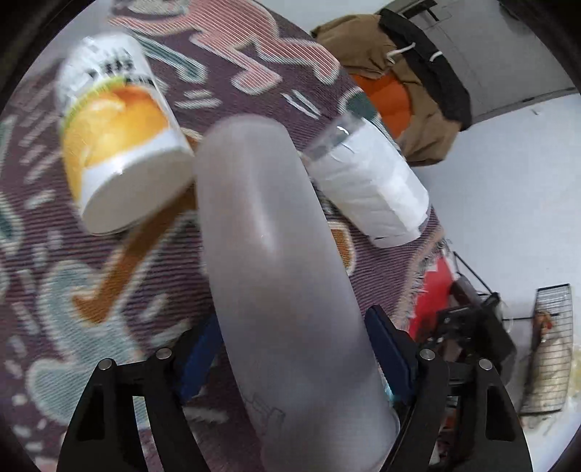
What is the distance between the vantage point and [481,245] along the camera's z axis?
0.563 metres

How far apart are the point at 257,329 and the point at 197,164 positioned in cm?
7.8

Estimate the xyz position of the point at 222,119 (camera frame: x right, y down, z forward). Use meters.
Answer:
(-0.055, -0.099, 0.143)

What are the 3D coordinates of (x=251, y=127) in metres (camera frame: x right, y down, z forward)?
(-0.020, -0.057, 0.091)

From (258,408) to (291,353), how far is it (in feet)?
0.092

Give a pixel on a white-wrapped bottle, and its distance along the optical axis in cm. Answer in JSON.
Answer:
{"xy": [367, 182], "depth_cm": 14.3}

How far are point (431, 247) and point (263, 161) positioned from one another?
26.7cm

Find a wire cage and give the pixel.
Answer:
[548,349]

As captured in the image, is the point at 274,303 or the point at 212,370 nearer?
the point at 274,303

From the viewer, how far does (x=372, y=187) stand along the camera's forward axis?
14.4 cm

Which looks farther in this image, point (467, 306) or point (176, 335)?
point (467, 306)

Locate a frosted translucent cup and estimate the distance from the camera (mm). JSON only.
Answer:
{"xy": [276, 254], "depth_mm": 83}

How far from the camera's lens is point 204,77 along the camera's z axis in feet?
0.449

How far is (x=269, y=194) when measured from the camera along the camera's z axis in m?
0.088

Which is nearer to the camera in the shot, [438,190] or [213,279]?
[213,279]

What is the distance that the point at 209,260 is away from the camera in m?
0.091

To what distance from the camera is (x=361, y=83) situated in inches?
23.22

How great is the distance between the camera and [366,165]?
137 mm

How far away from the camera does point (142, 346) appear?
9.8 cm

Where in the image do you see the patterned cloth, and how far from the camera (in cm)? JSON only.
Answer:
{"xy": [120, 276], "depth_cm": 9.8}

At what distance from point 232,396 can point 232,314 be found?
8.4 centimetres
